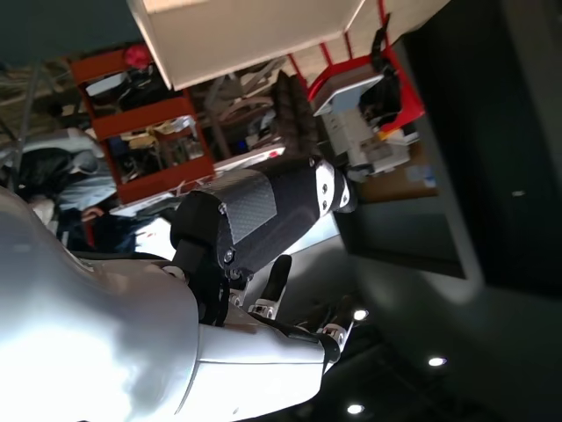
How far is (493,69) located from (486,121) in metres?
0.396

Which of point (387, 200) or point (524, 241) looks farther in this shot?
point (387, 200)

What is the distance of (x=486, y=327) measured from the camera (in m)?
3.248

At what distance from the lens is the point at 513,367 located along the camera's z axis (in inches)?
122.35

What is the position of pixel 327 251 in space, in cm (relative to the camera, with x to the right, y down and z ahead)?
(68.4, 58.3, 536.7)

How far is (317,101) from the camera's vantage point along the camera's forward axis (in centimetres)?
200.6

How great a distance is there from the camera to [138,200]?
54.92 inches

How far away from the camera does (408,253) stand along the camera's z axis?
4336mm

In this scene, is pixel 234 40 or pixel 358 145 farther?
pixel 358 145

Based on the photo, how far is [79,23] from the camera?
0.359 meters

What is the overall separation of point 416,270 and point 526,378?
1368 millimetres

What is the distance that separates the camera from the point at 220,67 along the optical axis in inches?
15.17

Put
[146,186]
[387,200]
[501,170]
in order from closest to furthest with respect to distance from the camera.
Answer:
[146,186] → [501,170] → [387,200]

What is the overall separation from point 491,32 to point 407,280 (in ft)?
8.912

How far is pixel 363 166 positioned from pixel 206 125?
8.642ft

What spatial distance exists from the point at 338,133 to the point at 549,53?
2.450 meters

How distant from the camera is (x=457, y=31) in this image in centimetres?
267.2

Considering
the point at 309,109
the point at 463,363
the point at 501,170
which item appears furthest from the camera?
the point at 463,363

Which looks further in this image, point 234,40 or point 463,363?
point 463,363

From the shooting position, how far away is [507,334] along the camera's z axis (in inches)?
119.29

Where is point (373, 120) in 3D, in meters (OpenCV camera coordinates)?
(0.546, -0.567, 2.099)

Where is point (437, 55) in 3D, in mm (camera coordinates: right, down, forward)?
(1312, -1342, 2922)

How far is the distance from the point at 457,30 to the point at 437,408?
13.239 ft
